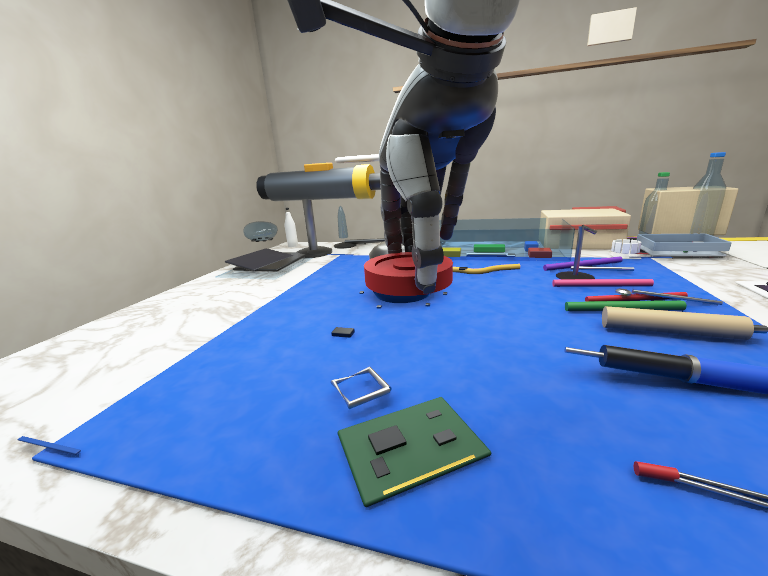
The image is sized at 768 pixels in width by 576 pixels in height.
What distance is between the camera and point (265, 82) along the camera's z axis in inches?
123.55

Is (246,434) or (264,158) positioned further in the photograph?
(264,158)

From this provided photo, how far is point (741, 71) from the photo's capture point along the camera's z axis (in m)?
2.255

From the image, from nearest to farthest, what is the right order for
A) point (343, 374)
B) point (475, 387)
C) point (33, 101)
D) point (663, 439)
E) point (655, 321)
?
point (663, 439) < point (475, 387) < point (343, 374) < point (655, 321) < point (33, 101)

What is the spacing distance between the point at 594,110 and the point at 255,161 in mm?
2816

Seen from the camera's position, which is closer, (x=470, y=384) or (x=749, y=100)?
(x=470, y=384)

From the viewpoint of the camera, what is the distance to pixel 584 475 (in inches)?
16.22

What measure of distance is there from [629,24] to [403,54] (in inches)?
67.28

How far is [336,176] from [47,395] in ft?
3.698

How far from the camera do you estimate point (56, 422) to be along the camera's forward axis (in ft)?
1.903

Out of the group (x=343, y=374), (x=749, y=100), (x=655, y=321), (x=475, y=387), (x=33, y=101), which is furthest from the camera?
(x=749, y=100)

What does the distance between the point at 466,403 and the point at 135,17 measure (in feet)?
9.156

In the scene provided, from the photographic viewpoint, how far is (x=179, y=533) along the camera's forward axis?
1.260 feet

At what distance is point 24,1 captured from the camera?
1508 mm

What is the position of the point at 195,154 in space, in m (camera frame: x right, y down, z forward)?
(-1.360, -0.963, 2.425)

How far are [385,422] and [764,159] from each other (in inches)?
136.03

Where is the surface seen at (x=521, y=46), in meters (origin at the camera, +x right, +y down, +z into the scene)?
(1.034, -1.817, 2.529)

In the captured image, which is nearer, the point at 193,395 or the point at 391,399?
the point at 391,399

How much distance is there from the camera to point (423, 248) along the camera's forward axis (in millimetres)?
316

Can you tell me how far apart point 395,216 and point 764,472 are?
0.539 metres

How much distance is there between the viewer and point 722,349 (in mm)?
646

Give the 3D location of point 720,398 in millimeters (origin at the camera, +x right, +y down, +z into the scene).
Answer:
(523, 172, 522)

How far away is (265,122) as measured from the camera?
317.8 centimetres
